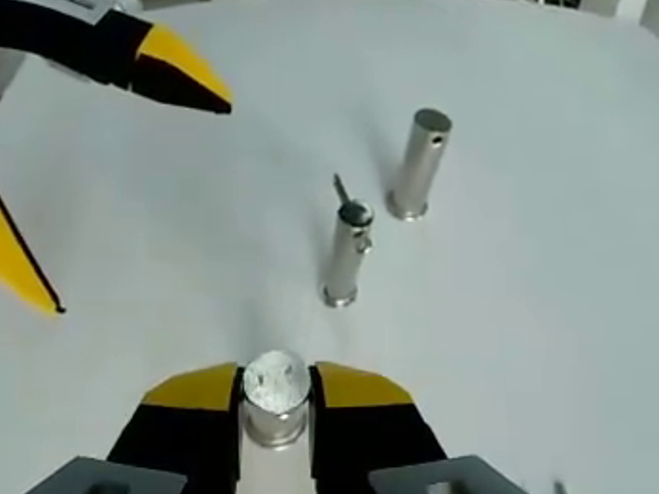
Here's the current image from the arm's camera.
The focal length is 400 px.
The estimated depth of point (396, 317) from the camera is eight inches.
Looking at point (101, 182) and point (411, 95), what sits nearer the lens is point (101, 182).
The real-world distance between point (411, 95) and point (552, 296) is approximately eight inches.
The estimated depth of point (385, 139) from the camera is eleven inches.
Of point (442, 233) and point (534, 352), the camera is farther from point (442, 233).
